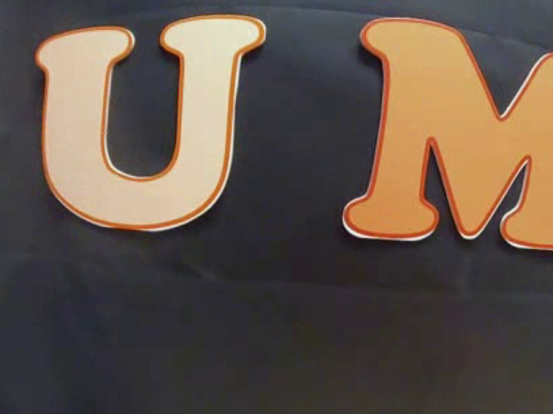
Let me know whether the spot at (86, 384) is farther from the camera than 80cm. Nope.
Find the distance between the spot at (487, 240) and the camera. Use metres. Around 0.53m.
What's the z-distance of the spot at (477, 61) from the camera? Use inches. Around 20in.
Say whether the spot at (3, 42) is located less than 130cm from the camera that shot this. Yep.
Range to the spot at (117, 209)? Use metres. Around 0.58m.
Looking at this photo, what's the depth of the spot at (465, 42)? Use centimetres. Around 50cm.
